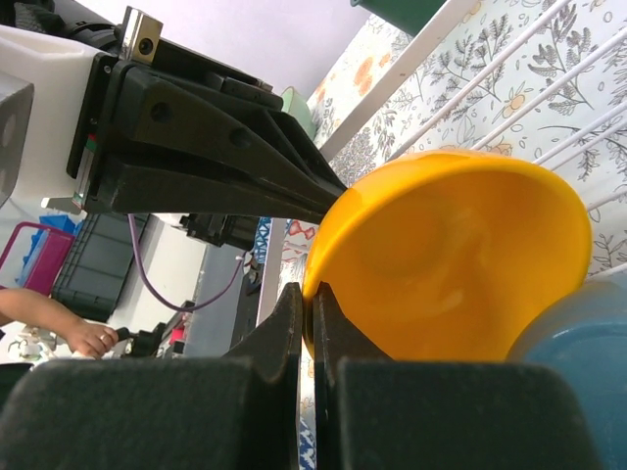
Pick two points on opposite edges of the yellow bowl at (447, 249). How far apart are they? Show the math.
True size ≈ 10.1 cm
Edge pixels: (310, 253), (589, 257)
Size in pixels = √((589 - 310)² + (257 - 253)²) = 279 px
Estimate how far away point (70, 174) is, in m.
0.149
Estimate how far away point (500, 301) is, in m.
0.172
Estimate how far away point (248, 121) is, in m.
0.189
